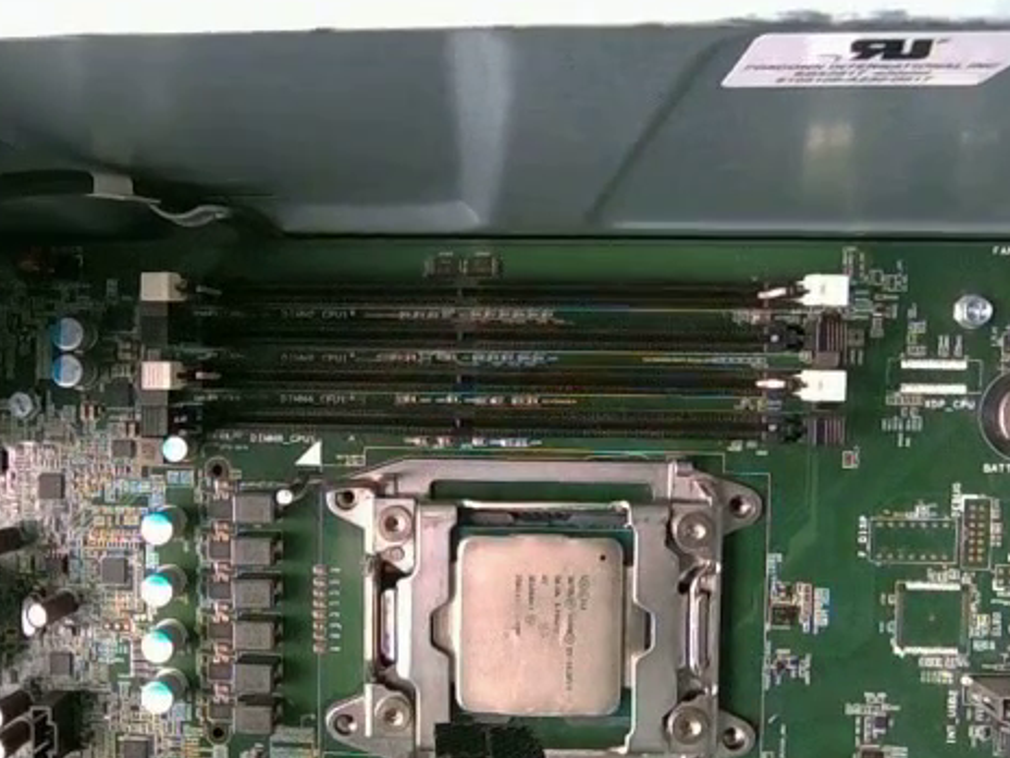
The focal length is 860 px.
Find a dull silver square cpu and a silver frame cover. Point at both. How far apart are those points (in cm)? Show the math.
Dull silver square cpu: pixel (538, 619), depth: about 20.0 cm
Silver frame cover: pixel (405, 615), depth: about 20.4 cm
Offset in the image plane: about 3.1 cm
Depth offset = 20.4 - 20.0 = 0.4 cm
Straight-line distance = sqrt(offset in the image plane^2 + depth offset^2) = sqrt(3.1^2 + 0.4^2) = 3.1 cm
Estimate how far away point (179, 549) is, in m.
0.21
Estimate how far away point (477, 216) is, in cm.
19.4
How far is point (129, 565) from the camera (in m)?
0.21
